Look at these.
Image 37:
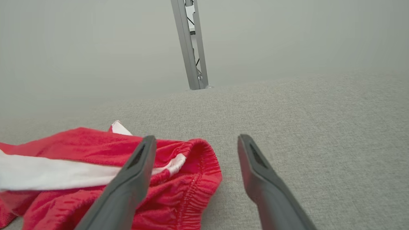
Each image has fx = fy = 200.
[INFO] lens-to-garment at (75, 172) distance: 15 centimeters
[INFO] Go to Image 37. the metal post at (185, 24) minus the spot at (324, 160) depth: 41 centimeters
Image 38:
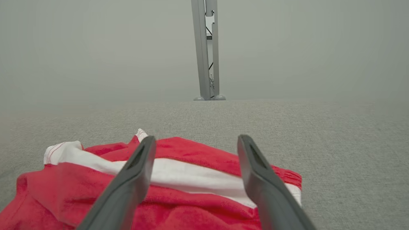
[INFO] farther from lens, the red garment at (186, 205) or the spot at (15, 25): the spot at (15, 25)
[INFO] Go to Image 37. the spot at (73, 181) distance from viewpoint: 14 centimeters
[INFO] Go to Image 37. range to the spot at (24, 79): 69 centimeters
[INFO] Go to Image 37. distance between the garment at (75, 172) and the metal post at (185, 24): 56 centimeters
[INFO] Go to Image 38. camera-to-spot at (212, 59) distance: 66 centimeters
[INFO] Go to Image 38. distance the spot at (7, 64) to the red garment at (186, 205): 95 centimeters
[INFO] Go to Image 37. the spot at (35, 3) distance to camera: 57 centimeters
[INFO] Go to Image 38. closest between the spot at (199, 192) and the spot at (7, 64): the spot at (199, 192)
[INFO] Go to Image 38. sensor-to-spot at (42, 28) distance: 63 centimeters
